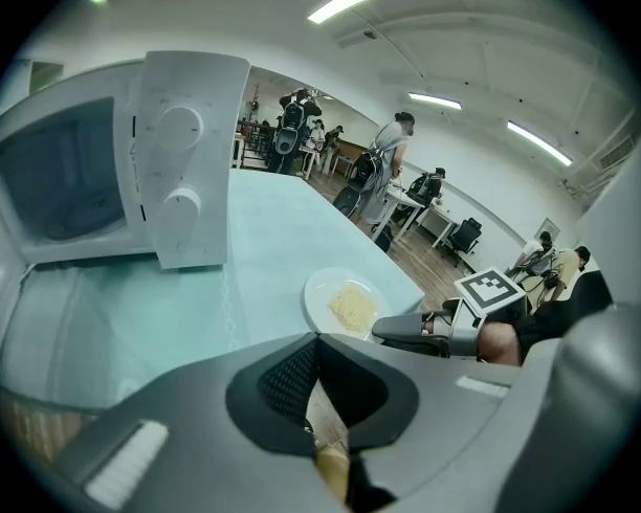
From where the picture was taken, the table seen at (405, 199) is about 1.812 m away.
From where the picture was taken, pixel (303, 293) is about 0.246 m away.
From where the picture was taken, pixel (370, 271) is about 0.357 m away.
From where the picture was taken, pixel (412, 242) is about 2.803 m away.
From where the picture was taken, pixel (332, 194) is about 3.399 m away.
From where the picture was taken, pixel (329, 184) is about 3.932 m away.
